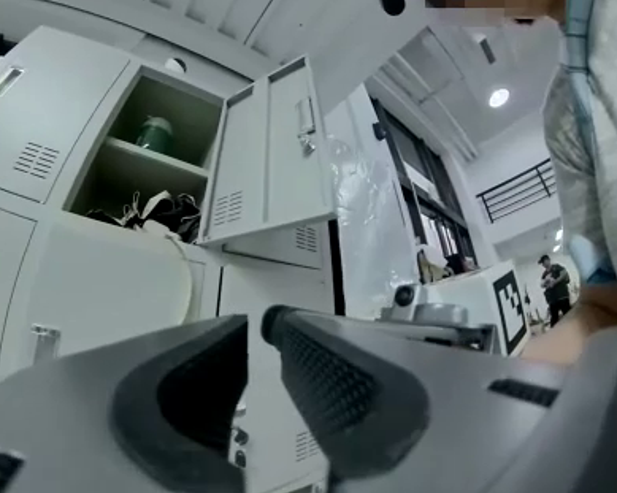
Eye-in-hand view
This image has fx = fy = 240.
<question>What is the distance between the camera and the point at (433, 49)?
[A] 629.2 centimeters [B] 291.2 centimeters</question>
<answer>B</answer>
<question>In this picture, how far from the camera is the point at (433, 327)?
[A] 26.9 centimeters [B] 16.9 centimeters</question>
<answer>B</answer>
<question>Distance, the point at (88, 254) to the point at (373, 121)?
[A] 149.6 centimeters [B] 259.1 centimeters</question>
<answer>B</answer>
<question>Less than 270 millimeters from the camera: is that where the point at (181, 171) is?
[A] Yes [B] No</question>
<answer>B</answer>
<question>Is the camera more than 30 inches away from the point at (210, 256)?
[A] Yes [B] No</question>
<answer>B</answer>
